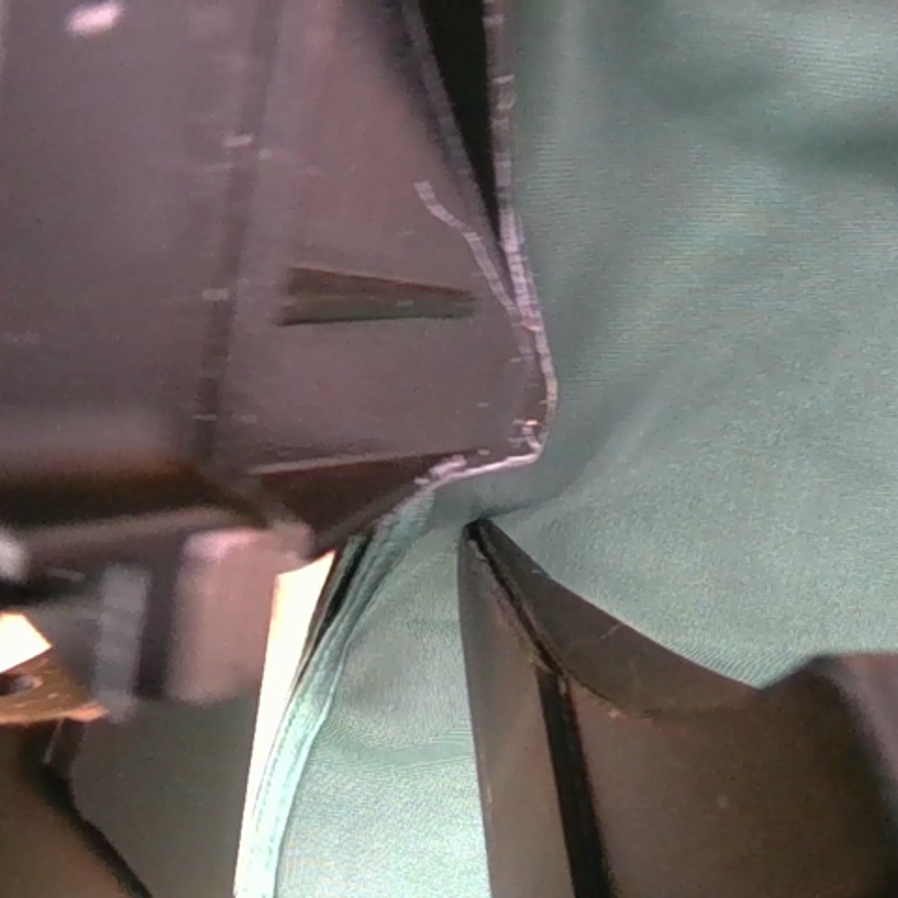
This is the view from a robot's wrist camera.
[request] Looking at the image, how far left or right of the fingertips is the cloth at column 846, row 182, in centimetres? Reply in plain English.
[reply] The left-right offset of the cloth at column 846, row 182 with respect to the end effector is 8.8 centimetres right.
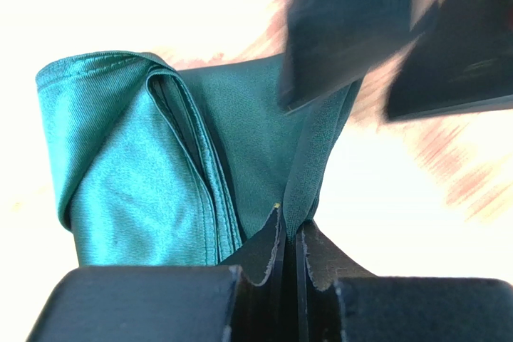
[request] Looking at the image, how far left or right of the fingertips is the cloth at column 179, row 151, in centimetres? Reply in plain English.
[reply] The left-right offset of the cloth at column 179, row 151 with respect to the end effector is 5.9 centimetres left.
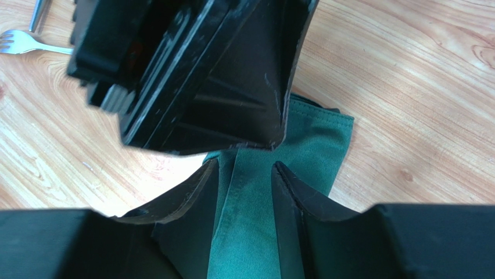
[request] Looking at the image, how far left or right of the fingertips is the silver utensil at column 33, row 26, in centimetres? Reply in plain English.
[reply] The left-right offset of the silver utensil at column 33, row 26 with respect to the end effector is 20.5 centimetres left.
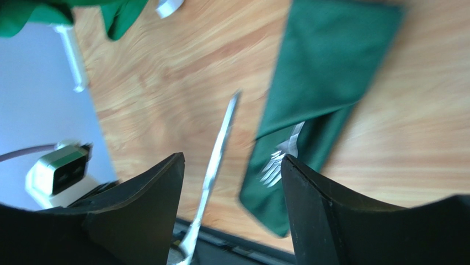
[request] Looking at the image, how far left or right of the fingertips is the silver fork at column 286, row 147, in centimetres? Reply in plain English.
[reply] The left-right offset of the silver fork at column 286, row 147 with respect to the end effector is 5.8 centimetres right.
